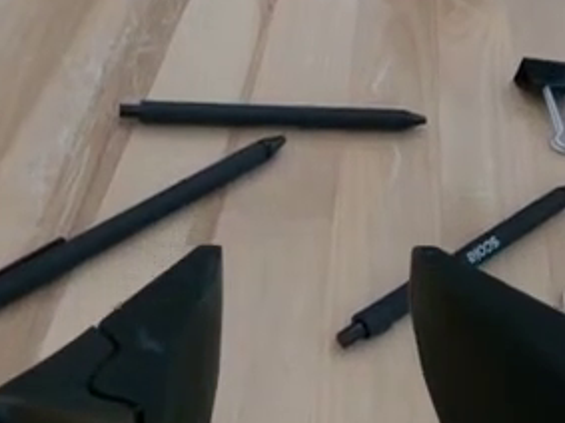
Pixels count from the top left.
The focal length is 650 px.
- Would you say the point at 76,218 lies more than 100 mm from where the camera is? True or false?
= True.
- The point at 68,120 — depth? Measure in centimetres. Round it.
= 28
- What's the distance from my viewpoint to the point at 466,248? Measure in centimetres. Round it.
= 27
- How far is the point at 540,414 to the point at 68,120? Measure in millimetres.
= 251
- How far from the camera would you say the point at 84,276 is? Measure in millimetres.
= 237
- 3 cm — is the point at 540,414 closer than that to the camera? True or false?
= False.
